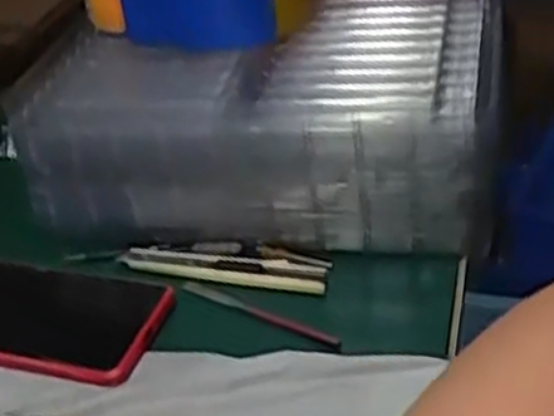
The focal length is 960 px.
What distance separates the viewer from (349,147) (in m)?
0.518

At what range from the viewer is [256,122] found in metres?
0.524

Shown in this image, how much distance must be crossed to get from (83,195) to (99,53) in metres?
0.093

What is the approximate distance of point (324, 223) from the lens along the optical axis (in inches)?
21.82

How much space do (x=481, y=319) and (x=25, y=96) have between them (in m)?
0.507

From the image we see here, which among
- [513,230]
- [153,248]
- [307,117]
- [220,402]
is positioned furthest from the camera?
[513,230]

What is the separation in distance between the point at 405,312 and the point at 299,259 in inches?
2.69

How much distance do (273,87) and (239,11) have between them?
0.197 ft

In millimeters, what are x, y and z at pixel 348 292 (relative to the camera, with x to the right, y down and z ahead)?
(41, 48, 546)

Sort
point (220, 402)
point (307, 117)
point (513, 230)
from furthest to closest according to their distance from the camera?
point (513, 230) > point (307, 117) > point (220, 402)

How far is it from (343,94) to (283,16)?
0.079 metres

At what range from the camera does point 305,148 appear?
1.702ft

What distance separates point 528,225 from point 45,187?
80.3cm

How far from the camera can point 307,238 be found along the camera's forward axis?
567 mm

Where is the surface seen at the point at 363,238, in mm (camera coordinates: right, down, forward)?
(50, 17, 552)

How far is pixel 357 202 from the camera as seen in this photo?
53.9 cm

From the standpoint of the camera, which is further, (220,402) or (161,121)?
(161,121)

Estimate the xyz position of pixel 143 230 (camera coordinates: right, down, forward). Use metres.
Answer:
(-0.081, 0.014, 0.583)

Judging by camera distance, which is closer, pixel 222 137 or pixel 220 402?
pixel 220 402

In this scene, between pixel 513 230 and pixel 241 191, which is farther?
pixel 513 230

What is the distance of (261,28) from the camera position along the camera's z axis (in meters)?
0.573

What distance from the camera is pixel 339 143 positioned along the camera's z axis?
518 millimetres

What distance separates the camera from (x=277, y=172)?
534mm
